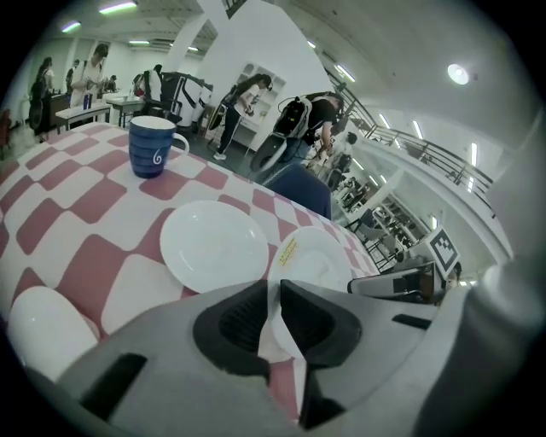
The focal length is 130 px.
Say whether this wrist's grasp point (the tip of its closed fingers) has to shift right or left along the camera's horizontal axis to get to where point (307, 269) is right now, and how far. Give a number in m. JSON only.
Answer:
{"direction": "right", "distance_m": 0.032}

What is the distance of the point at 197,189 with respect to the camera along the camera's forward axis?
0.740 ft

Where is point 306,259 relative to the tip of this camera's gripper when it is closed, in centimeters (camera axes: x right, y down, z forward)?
(3.0, -0.5, 3.1)

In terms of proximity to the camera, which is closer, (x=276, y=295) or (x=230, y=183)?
(x=276, y=295)

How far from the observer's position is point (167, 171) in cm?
20.8

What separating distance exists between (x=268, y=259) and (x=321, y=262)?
0.263 ft

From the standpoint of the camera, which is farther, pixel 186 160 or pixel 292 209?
pixel 292 209

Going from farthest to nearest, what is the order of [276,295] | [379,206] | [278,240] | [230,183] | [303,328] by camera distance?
1. [379,206]
2. [230,183]
3. [278,240]
4. [276,295]
5. [303,328]

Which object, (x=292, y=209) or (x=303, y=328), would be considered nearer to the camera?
(x=303, y=328)

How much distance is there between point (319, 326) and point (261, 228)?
7.88 inches

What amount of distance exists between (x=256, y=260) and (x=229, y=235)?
0.183 feet

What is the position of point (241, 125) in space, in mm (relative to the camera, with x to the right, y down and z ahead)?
(-734, -2108, 2539)

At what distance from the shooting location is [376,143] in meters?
3.522

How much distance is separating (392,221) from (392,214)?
0.672 ft

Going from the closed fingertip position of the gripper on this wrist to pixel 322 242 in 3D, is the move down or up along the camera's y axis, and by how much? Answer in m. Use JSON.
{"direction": "up", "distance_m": 0.023}

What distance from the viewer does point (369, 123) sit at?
3669 mm

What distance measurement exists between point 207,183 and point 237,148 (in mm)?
3088

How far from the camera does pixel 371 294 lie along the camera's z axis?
0.128 m

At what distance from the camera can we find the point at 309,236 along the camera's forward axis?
14.1 cm

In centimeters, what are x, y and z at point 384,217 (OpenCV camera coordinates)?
(343.6, -2.2, 326.4)

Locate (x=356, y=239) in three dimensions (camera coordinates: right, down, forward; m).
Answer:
(0.397, 0.103, 0.552)

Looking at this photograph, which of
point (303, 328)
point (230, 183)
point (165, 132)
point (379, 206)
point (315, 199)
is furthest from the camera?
point (379, 206)

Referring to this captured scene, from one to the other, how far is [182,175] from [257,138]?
3.121 meters

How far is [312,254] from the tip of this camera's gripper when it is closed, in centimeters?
5.3

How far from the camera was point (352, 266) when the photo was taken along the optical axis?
348 mm

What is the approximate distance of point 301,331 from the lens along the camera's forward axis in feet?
0.250

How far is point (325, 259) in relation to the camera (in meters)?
0.153
